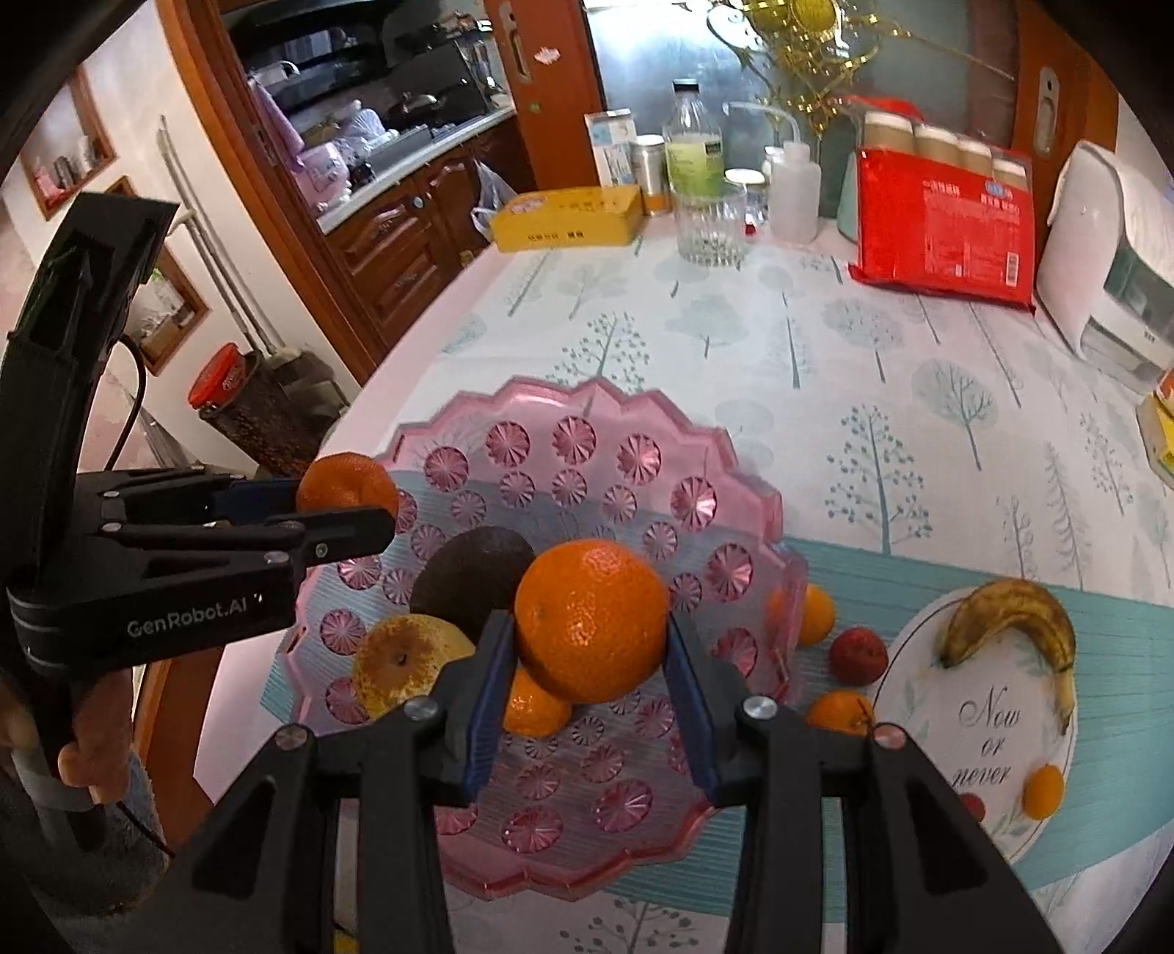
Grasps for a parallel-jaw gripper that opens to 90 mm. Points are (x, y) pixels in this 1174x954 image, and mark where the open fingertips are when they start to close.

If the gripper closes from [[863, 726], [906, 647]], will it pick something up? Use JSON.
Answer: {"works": false, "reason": "slips"}

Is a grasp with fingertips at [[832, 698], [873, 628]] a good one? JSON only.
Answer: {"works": true}

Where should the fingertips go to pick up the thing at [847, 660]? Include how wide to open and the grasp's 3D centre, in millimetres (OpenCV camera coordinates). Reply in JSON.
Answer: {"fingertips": [[828, 697], [874, 627]], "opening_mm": 50, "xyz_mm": [148, 88, 209]}

